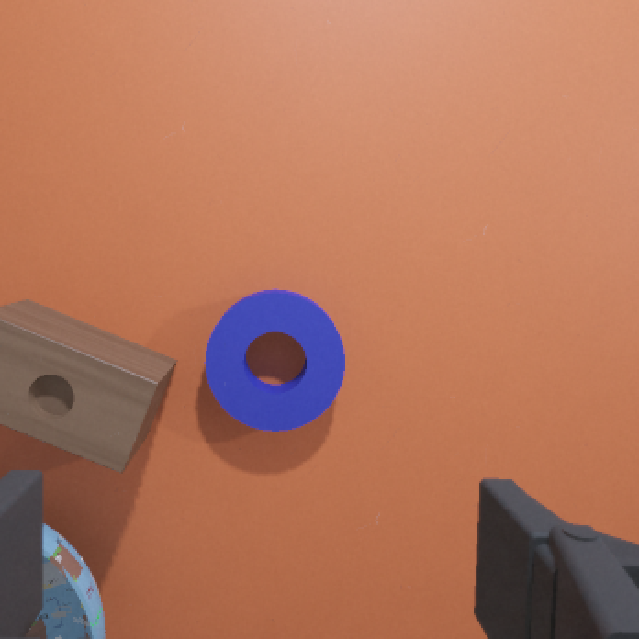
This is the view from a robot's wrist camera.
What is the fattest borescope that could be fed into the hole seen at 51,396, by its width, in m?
~0.021 meters
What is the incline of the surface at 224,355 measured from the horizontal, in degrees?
~0°
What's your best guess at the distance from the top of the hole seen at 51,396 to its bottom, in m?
~0.007 meters
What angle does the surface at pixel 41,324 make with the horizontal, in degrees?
~90°
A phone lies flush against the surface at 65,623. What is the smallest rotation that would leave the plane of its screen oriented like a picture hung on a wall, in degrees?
~54°
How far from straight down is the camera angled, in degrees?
~9°
